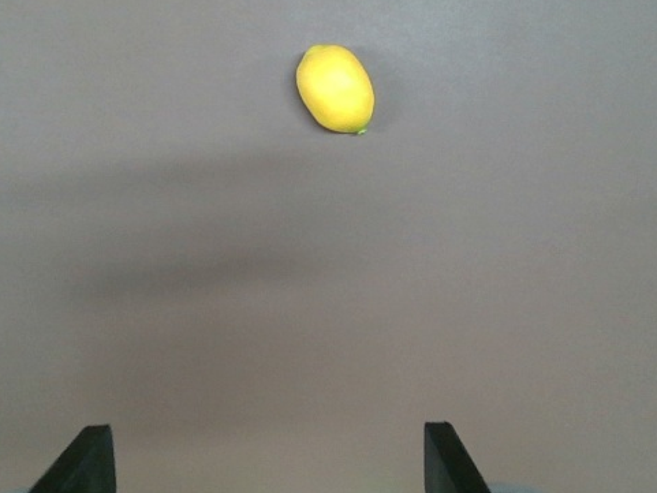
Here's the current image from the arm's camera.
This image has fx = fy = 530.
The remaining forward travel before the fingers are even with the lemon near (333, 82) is 33 centimeters.
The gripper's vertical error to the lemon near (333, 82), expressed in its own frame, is 16 centimeters up.
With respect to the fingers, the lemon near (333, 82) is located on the right.
